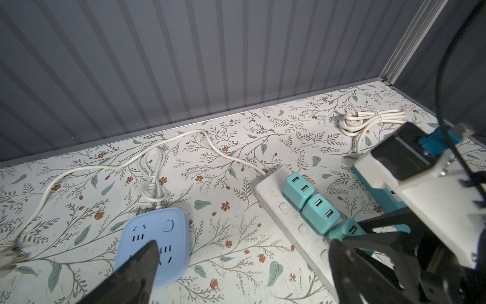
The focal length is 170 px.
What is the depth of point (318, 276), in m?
0.24
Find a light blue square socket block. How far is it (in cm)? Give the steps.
Location: (348, 228)
Endpoints: (327, 234), (359, 225)
Size in the image = √((359 − 327)² + (234 − 225)²) = 33 px
Real size ≈ 4.1 cm
Distance from the camera = focal length × real size / size in the image = 170 × 4.1 / 33 = 21.1 cm
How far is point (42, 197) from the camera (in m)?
0.32
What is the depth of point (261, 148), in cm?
40.3
